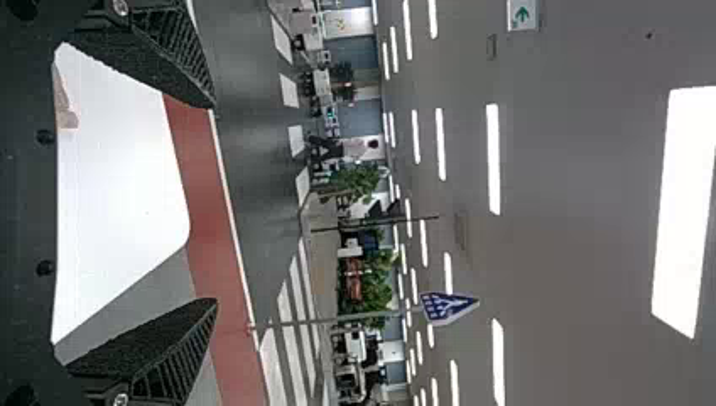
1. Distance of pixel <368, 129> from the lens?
Its depth is about 14.401 m.
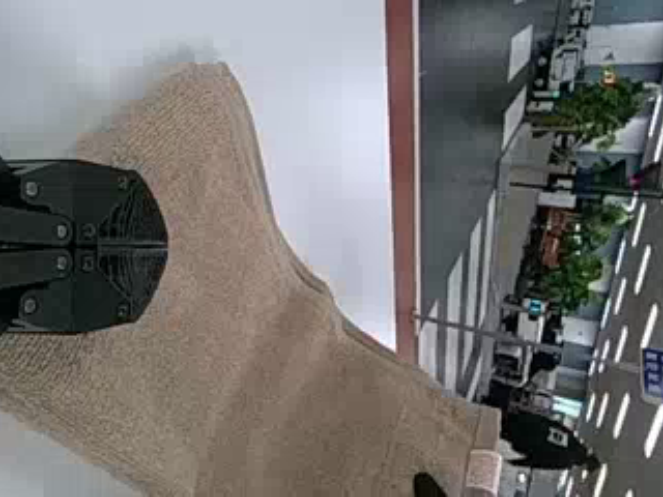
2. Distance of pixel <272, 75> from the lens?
Its depth is about 0.305 m.
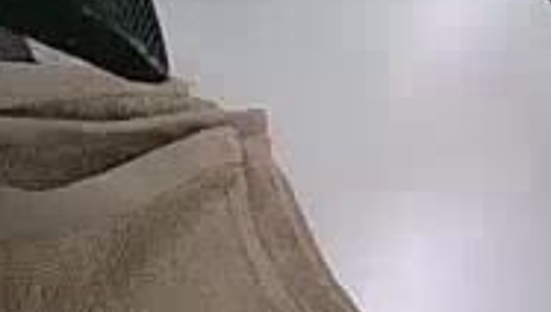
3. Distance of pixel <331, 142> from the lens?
Its depth is about 0.397 m.
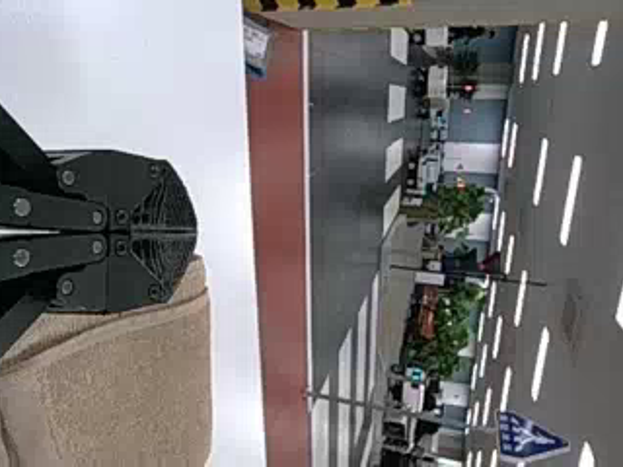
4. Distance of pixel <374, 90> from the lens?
Its depth is about 5.417 m.
